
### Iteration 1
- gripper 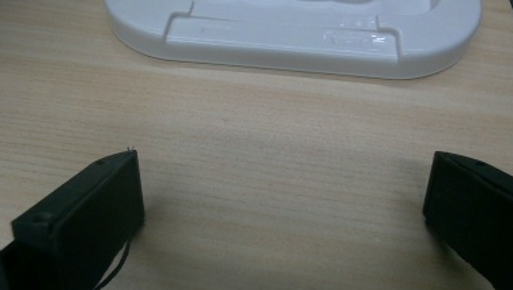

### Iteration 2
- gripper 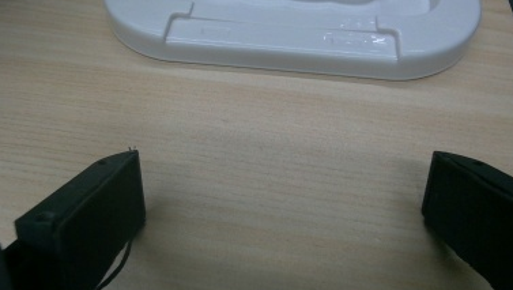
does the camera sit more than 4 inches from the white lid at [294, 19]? Yes
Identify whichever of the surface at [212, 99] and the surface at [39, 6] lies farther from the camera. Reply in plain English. From the camera's viewpoint, the farther of the surface at [212, 99] and the surface at [39, 6] is the surface at [39, 6].
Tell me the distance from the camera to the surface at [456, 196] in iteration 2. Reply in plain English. The depth of the surface at [456, 196] in iteration 2 is 2.9 inches.
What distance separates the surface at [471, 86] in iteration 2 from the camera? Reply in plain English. In camera coordinates, the surface at [471, 86] in iteration 2 has a depth of 4.8 inches.
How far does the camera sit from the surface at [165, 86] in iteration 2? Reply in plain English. The scene depth at the surface at [165, 86] in iteration 2 is 4.8 inches.
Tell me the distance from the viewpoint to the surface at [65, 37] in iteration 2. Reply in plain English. The surface at [65, 37] in iteration 2 sits 5.4 inches from the camera.
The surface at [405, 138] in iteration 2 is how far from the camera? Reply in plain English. The surface at [405, 138] in iteration 2 appears at a camera distance of 4.4 inches.
